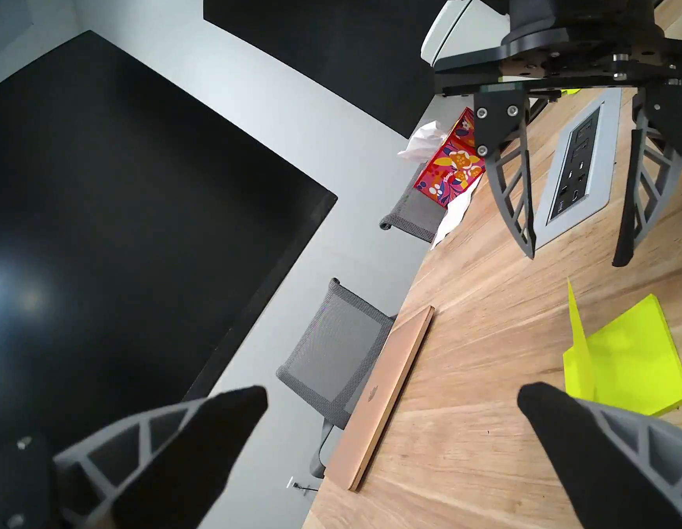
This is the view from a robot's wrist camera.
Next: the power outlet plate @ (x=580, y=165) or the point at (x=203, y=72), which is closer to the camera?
the power outlet plate @ (x=580, y=165)
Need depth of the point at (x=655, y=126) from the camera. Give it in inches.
~6.1 inches
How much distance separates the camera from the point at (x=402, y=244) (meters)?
~2.515 meters
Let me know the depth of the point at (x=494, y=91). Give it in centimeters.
~18.5 centimeters
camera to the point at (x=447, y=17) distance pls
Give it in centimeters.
~67.6 centimeters
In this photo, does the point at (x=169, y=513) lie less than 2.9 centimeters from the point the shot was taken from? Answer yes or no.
no
